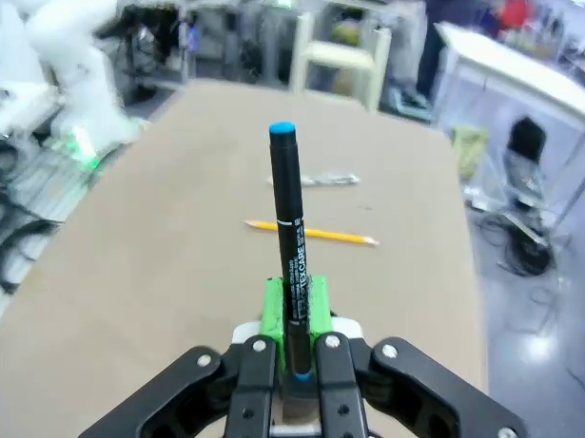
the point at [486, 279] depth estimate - 157.5 centimeters
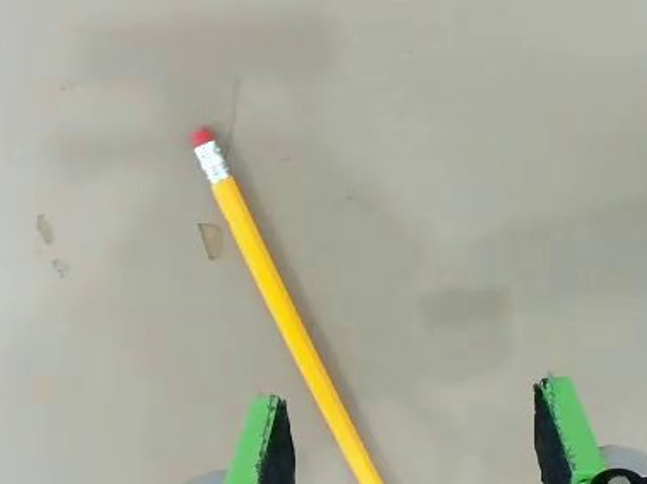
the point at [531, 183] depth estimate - 19.7 centimeters
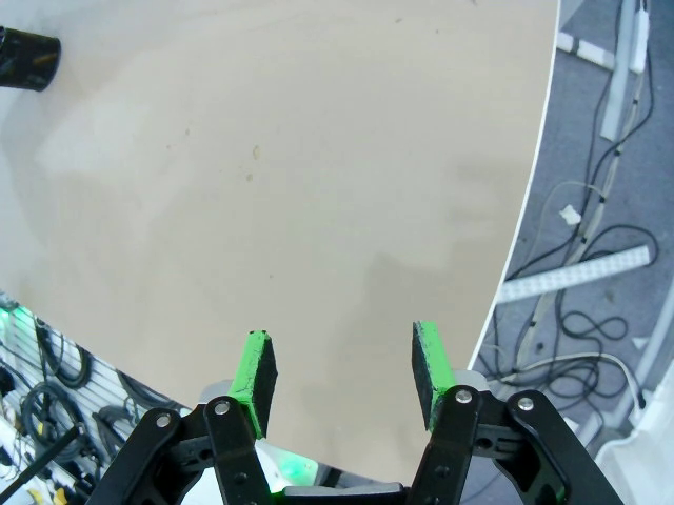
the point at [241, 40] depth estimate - 30.0 centimeters
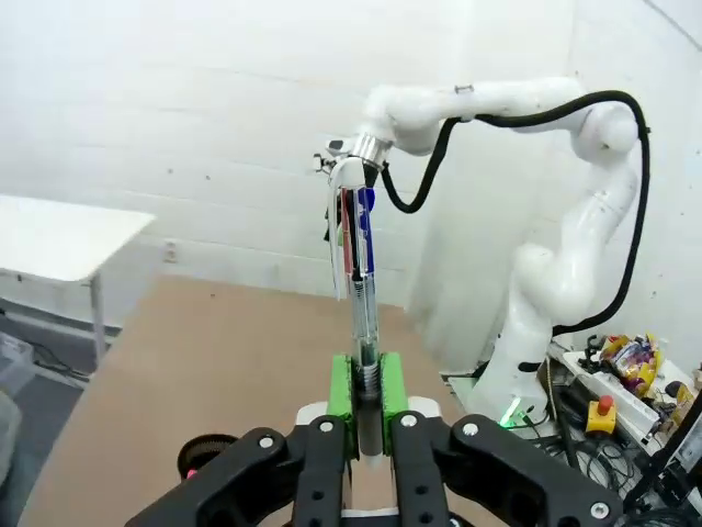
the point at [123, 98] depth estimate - 142.5 centimeters
